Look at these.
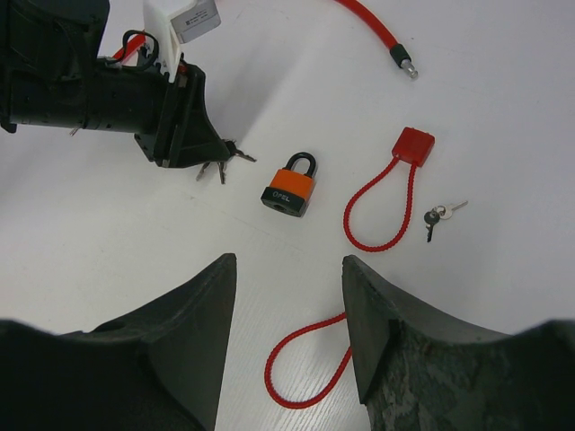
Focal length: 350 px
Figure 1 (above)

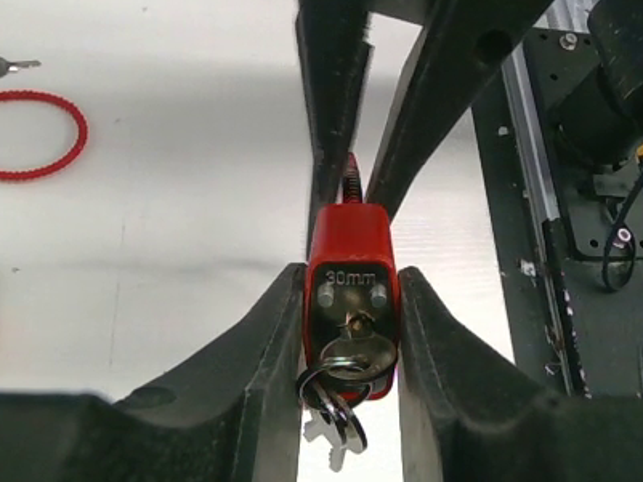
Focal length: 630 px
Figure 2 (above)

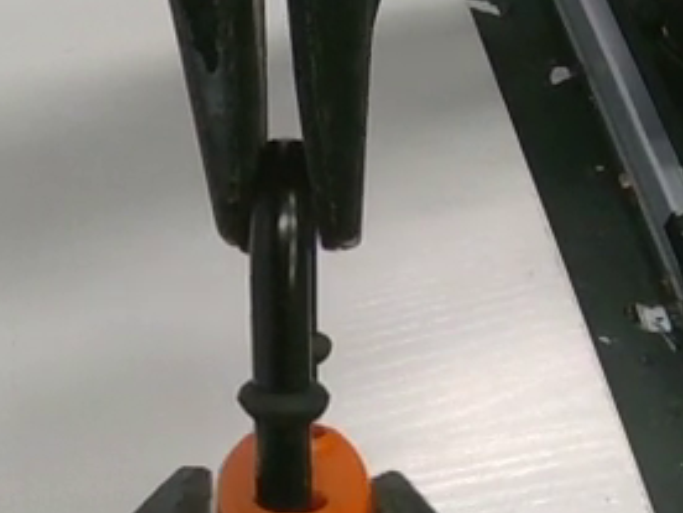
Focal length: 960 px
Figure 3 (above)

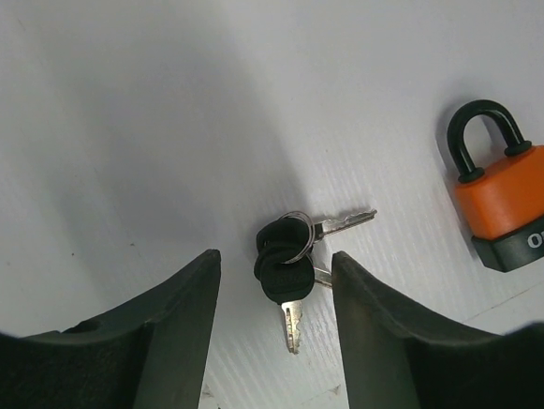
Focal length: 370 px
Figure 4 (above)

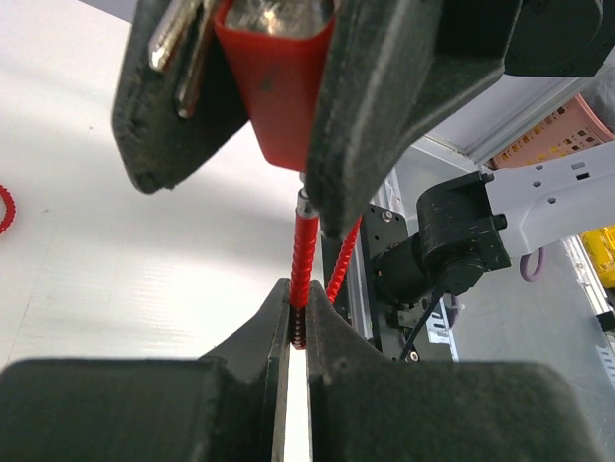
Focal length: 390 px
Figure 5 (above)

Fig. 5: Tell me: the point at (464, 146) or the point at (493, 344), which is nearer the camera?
the point at (493, 344)
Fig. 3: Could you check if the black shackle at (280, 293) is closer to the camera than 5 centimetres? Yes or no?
no
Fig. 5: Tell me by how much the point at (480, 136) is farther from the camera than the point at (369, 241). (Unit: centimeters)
24.3 centimetres
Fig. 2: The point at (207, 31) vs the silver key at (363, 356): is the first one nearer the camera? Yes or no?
no
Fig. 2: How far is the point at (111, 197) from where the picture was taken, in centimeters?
38.4 centimetres
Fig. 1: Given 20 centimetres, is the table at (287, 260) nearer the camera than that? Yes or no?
no
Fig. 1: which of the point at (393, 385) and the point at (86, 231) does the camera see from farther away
the point at (86, 231)
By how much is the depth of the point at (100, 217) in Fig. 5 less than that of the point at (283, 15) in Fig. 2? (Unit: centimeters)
14.9 centimetres
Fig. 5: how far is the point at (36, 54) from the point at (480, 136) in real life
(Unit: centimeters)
64.4 centimetres
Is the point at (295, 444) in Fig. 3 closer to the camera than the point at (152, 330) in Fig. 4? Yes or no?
no
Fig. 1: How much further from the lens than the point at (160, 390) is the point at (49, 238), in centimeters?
37.2 centimetres
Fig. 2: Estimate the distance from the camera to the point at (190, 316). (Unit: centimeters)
36.5 centimetres
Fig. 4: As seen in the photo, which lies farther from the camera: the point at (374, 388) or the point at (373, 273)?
the point at (373, 273)
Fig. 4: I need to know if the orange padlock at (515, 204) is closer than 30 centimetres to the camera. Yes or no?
yes
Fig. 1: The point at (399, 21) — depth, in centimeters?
43.8 centimetres
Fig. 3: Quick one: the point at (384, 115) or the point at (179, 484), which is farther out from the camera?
the point at (384, 115)
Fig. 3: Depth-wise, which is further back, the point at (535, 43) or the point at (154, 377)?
the point at (535, 43)
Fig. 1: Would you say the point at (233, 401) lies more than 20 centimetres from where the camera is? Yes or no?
yes
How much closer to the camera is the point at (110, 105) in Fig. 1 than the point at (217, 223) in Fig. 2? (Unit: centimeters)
10.5 centimetres
